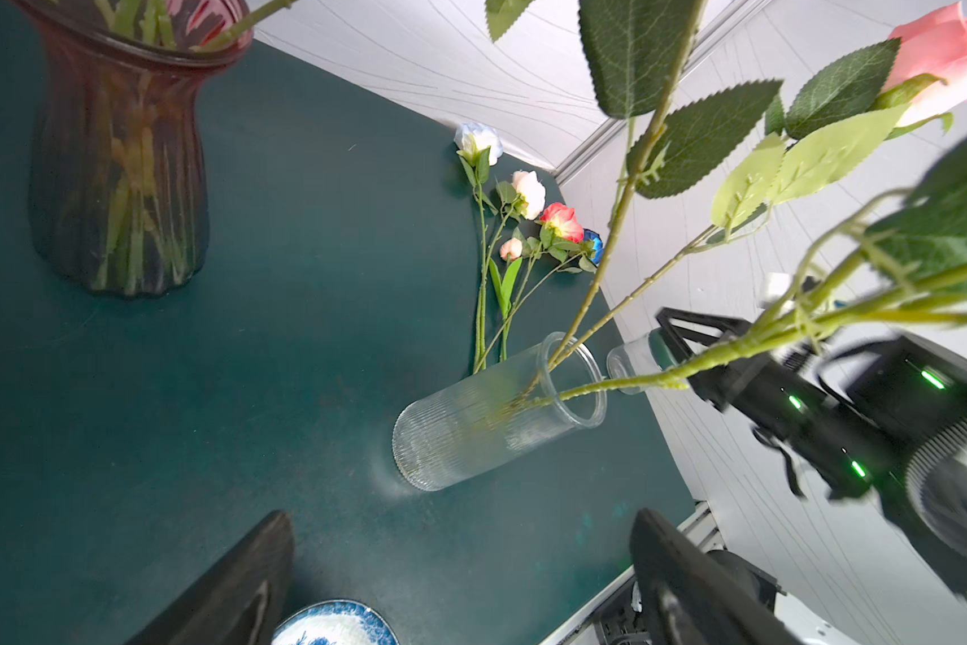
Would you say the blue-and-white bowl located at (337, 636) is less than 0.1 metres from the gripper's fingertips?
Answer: No.
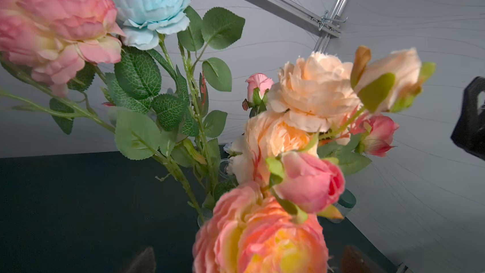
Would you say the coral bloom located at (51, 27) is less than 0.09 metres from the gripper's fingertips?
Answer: No.
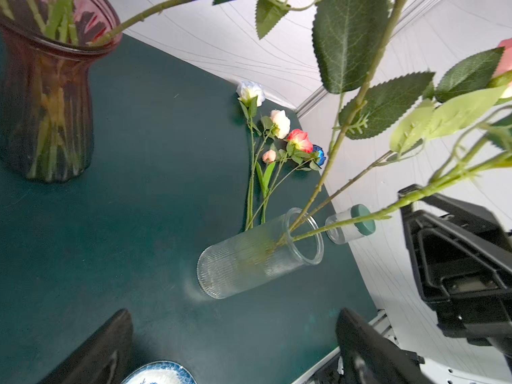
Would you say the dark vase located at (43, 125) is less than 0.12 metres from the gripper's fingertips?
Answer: No.
